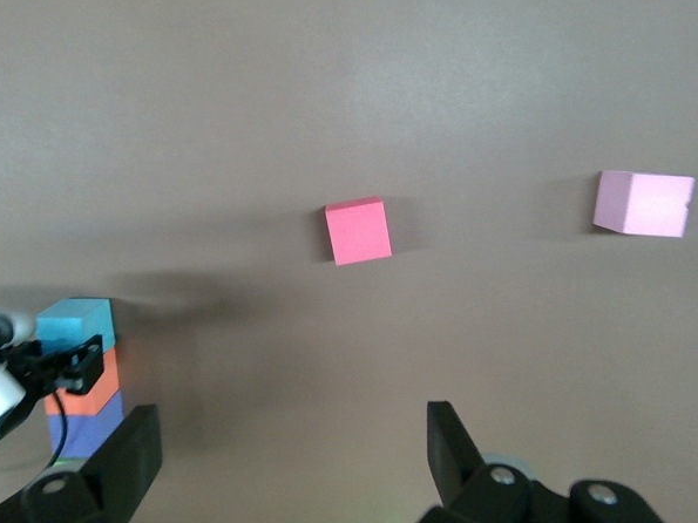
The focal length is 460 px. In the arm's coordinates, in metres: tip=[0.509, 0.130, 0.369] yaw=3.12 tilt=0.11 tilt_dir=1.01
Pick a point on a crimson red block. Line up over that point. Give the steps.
Crimson red block: at (357, 231)
Spot straight below the gripper: (329, 237)
Error right in the image: about 0.029 m
Error up in the image: about 0.007 m
Image right, in the arm's axes = (cos(yaw), sin(yaw)) = (cos(3.12), sin(3.12)) = (-1.000, 0.022)
Image up, in the arm's axes = (-sin(yaw), cos(yaw)) = (-0.022, -1.000)
Move = error right * image right + error up * image up = 0.029 * (-1.000, 0.022) + 0.007 * (-0.022, -1.000) = (-0.029, -0.006) m
New position = tip + move = (0.509, 0.130) + (-0.029, -0.006) = (0.480, 0.124) m
Distance to move = sqrt((-0.029)^2 + (-0.006)^2) = 0.030 m
Lined up before moving (within 0.02 m)? 0.030 >= 0.02, so no
